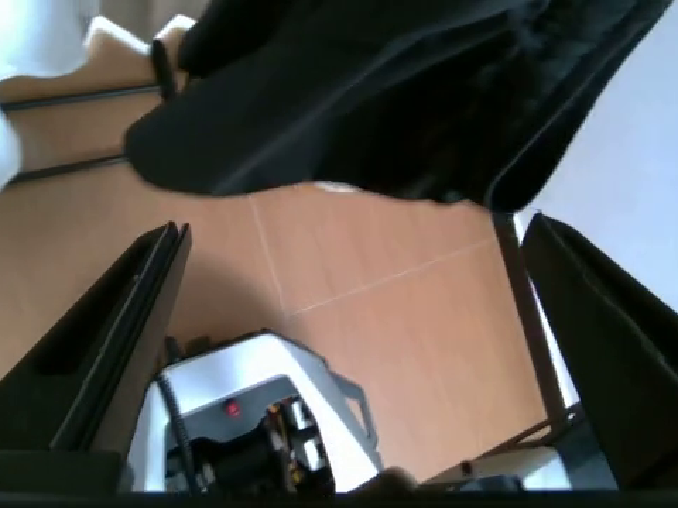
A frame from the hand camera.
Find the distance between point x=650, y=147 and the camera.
~1.17 m

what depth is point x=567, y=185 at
~1.38 m

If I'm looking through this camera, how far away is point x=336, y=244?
~1.38 m

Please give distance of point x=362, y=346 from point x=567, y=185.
~0.76 m

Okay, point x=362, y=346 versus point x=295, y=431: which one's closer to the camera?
Point x=295, y=431

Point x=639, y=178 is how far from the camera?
~1.21 m

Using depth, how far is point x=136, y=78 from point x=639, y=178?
~1.31 m

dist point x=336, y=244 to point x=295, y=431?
~0.55 m

